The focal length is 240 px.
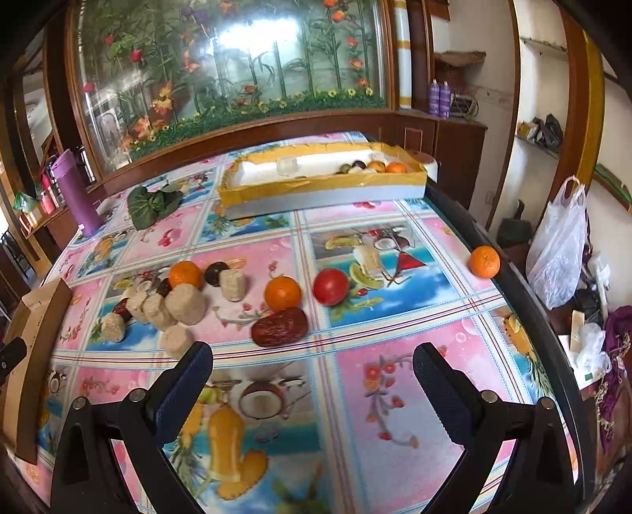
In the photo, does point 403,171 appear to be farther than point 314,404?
Yes

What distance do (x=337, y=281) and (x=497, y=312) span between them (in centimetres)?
15.6

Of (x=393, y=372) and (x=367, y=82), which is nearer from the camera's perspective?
(x=393, y=372)

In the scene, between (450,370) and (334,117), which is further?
(334,117)

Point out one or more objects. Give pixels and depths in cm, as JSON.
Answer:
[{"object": "table", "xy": [454, 348], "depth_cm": 16.1}, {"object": "tray", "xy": [324, 186], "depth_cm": 29.2}, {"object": "tomato", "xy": [331, 287], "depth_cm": 19.2}, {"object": "date", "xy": [281, 326], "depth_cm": 16.8}]

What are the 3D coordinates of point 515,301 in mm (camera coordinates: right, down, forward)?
(203, 28, 178)

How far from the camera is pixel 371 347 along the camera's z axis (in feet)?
0.573

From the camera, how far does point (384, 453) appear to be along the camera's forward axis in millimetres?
117

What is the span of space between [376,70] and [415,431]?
151.2 centimetres

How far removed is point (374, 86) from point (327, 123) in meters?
0.375

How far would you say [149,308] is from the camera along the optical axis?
0.600 ft

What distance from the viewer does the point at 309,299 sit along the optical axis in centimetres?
21.4

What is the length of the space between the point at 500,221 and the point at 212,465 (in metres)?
1.444

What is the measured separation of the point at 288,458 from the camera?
4.75 inches

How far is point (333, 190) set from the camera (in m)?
0.299

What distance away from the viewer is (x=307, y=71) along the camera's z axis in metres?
0.957

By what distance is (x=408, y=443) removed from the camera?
0.389ft

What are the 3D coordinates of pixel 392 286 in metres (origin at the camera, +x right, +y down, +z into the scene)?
(0.074, 0.012, 0.214)
